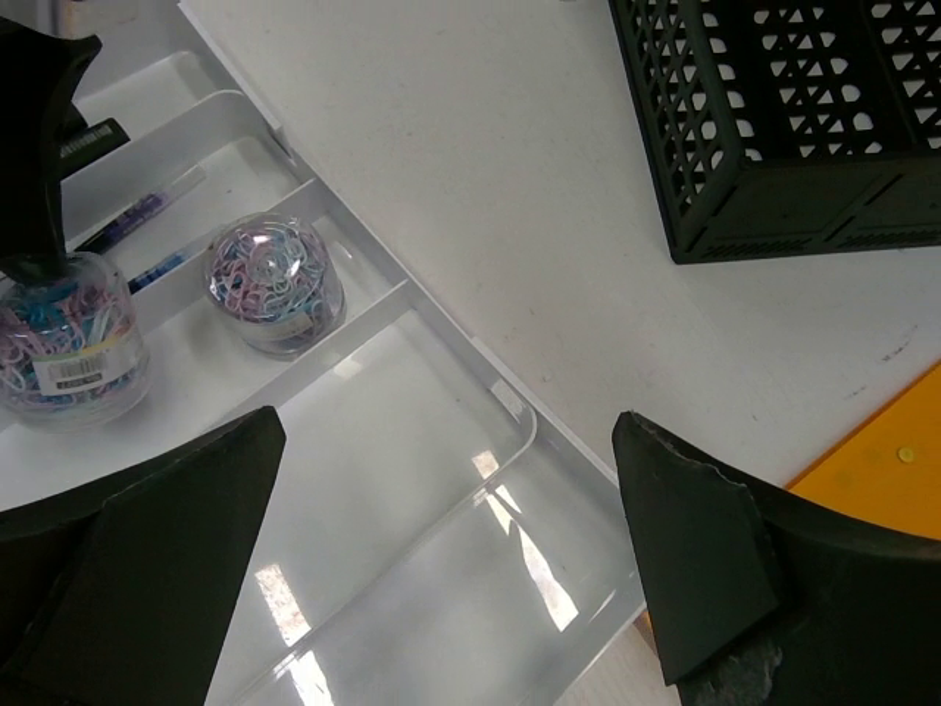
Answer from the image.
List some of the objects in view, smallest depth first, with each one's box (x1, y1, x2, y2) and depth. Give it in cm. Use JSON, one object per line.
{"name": "clear jar of paperclips", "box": [0, 253, 150, 431], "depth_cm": 22.7}
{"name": "clear jar of paperclips", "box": [204, 213, 346, 359], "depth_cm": 26.6}
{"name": "white plastic drawer organizer", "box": [0, 0, 643, 706], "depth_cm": 27.6}
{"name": "orange board", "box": [790, 363, 941, 540], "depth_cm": 28.8}
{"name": "purple pen", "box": [75, 165, 206, 254], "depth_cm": 32.8}
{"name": "black plastic basket", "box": [612, 0, 941, 263], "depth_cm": 36.4}

